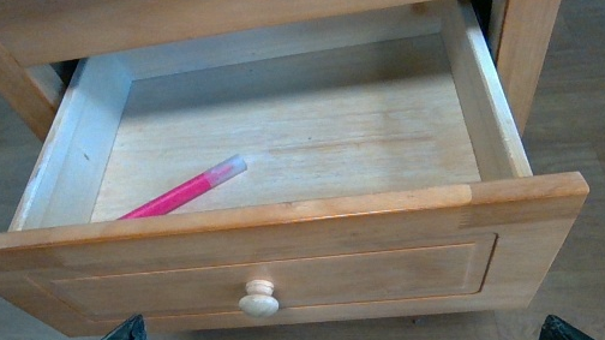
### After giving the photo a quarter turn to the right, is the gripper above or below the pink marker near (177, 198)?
Below.

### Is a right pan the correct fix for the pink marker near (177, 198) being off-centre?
No.

